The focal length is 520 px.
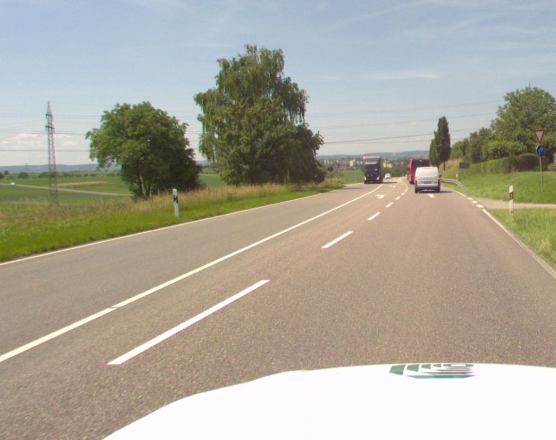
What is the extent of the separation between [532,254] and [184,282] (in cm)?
579

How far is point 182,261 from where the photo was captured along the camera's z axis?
10425mm

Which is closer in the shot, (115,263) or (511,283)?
(511,283)

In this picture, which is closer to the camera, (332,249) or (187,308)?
(187,308)

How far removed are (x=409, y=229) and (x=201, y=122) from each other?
43.2 meters

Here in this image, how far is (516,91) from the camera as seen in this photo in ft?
223

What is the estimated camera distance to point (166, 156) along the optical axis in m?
69.6

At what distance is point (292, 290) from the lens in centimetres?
714

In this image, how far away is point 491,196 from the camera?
27.2 m

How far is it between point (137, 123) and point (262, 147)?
1218 inches

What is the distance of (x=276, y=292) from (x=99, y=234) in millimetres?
9110

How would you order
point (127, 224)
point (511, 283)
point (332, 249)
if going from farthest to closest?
point (127, 224) > point (332, 249) > point (511, 283)

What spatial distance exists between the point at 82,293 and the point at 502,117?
73.6 metres

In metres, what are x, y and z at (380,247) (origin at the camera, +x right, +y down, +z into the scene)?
(2.13, 0.57, 10.61)

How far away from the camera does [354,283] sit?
285 inches

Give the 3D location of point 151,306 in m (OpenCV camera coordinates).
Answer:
(-1.37, 0.97, 6.88)

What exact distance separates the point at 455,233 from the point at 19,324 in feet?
29.2

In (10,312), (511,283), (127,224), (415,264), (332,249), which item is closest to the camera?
(511,283)

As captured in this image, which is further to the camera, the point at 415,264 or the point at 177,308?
the point at 415,264

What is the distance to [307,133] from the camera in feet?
182

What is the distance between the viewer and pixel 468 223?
1424 cm

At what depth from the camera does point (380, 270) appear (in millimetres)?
8056

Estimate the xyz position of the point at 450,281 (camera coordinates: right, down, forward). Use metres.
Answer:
(2.37, 0.86, 6.89)
